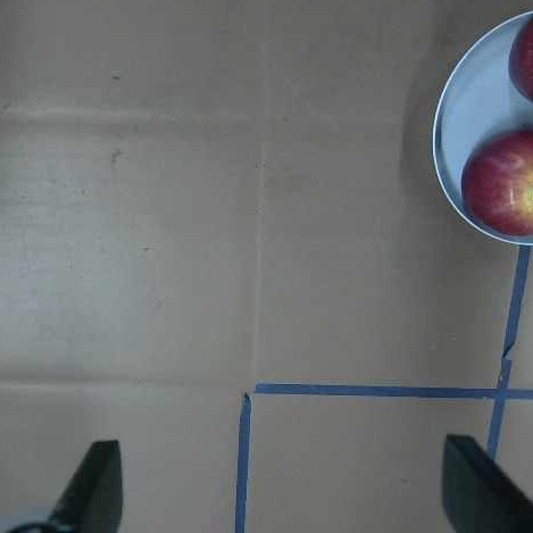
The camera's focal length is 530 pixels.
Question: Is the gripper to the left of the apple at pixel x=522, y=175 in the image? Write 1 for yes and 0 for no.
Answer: 1

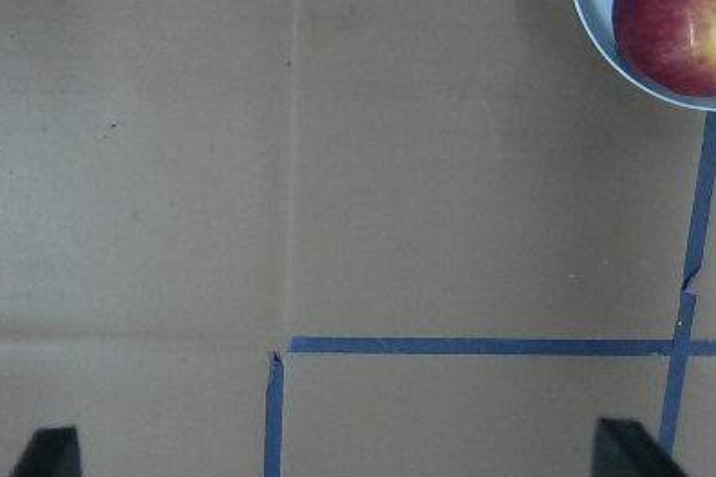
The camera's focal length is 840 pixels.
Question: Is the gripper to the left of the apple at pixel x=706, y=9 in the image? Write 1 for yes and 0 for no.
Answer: 1

